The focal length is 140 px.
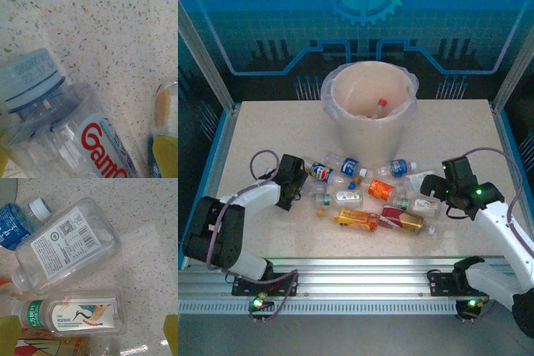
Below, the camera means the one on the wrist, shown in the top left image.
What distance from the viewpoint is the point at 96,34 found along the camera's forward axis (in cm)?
11.5

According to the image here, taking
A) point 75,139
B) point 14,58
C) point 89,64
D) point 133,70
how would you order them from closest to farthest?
point 75,139 → point 14,58 → point 89,64 → point 133,70

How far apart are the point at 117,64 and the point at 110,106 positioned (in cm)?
3.7

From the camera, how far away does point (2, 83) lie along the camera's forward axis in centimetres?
6.0

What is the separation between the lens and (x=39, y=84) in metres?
0.064

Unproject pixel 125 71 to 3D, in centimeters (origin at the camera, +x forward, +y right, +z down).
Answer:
(13.2, 3.2, -1.5)

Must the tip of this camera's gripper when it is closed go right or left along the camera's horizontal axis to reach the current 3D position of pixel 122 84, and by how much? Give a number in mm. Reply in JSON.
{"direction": "right", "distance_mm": 34}

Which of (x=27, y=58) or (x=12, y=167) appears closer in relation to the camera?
(x=27, y=58)

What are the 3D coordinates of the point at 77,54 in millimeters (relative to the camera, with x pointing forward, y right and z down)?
(110, -9, -26)

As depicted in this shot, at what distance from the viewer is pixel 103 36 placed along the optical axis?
0.118 meters

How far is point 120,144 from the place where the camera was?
0.076 m

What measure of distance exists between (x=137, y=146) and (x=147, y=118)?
0.097ft

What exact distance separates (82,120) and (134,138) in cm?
10.4

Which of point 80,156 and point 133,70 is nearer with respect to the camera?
point 80,156

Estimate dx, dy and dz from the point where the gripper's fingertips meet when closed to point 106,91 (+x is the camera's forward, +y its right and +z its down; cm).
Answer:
(3.2, 1.9, -3.2)

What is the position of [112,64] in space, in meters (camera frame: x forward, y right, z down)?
(0.125, 0.020, -0.021)

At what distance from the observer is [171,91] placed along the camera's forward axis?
0.161 metres

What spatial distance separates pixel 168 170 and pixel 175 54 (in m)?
0.120

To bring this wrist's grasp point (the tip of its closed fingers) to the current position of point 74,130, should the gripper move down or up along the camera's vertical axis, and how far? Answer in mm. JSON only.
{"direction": "up", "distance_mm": 17}

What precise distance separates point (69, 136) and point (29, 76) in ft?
0.101

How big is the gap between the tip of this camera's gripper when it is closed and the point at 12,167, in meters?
0.055

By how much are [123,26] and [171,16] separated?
0.061 m

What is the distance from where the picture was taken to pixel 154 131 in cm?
15.8

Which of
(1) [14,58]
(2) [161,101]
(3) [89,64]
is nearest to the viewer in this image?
(1) [14,58]

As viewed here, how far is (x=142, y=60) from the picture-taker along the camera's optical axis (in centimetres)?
13.9

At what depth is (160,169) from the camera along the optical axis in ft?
0.290

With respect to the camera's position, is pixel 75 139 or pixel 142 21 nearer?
pixel 75 139
